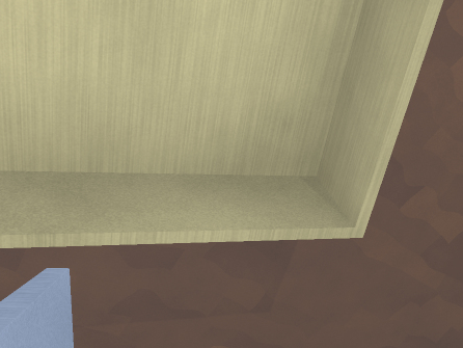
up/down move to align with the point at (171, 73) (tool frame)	5.7 centimeters up
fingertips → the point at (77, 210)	9.3 centimeters
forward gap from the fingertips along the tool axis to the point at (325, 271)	14.5 centimeters
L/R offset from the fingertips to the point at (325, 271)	2.4 centimeters to the right
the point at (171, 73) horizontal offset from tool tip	4.1 centimeters to the left
